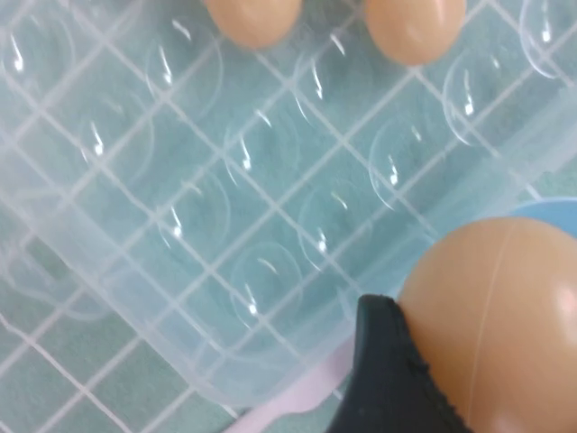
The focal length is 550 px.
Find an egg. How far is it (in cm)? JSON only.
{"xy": [413, 32], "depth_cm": 23.4}
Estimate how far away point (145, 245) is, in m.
0.287
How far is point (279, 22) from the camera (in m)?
0.236
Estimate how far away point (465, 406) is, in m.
0.102
